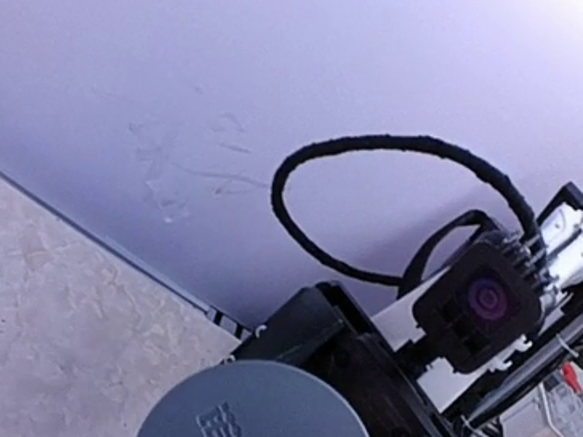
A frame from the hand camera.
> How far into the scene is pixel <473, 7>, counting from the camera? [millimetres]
530 millimetres
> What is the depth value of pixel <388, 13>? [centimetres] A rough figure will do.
54 centimetres
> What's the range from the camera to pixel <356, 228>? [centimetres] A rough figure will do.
65 centimetres
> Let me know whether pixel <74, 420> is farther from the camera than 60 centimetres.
no
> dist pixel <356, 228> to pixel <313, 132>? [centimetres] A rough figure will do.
12 centimetres
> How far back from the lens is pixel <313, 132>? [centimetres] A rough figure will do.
60 centimetres
